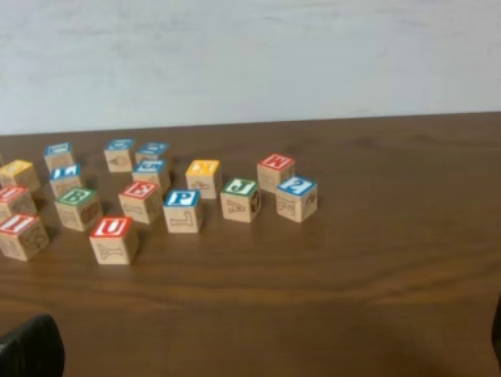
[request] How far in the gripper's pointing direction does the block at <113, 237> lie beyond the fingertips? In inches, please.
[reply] Something like 9.3in.
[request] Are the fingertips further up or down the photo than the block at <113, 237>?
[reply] In the photo, the fingertips appear further down.
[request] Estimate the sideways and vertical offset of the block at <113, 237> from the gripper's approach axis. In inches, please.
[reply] Shift 5.1in to the left and 4.6in down.
